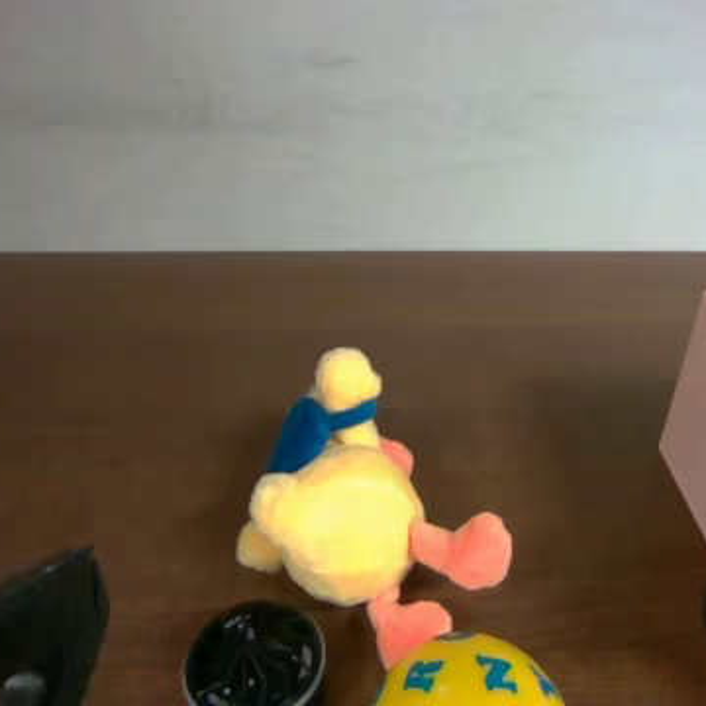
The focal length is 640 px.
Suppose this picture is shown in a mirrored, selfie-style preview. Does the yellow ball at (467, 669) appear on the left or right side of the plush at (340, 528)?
Left.
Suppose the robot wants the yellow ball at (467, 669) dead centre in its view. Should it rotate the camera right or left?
Right.
